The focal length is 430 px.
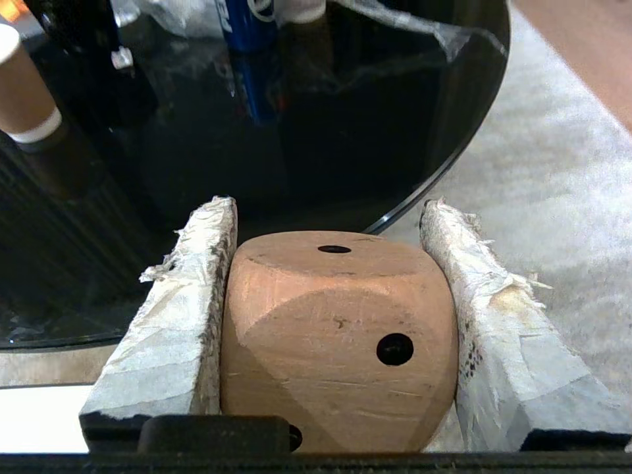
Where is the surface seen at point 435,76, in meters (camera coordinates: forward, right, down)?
(0.454, 0.125, -0.170)

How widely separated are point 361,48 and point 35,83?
35.0 cm

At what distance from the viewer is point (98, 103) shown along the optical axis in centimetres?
47.1

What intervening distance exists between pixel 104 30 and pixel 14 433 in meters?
0.474

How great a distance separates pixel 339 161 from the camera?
0.400m

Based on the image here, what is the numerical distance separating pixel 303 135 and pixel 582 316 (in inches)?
24.49

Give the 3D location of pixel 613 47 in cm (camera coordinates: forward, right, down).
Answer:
(114.0, 77.7, -49.7)

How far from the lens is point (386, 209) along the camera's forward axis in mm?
366

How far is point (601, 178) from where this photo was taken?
908 millimetres

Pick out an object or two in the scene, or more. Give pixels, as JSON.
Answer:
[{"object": "die", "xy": [339, 336]}]

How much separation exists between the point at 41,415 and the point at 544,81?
4.012 feet

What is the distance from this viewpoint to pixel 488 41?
1.566ft

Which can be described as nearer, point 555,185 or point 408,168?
point 408,168

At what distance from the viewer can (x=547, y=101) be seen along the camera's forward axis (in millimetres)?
1038

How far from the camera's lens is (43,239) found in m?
0.370

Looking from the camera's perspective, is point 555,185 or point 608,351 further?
point 555,185

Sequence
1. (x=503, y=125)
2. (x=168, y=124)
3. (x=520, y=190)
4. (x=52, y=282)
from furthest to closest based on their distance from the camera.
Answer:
(x=503, y=125) → (x=520, y=190) → (x=168, y=124) → (x=52, y=282)

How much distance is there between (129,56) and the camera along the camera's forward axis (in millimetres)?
505
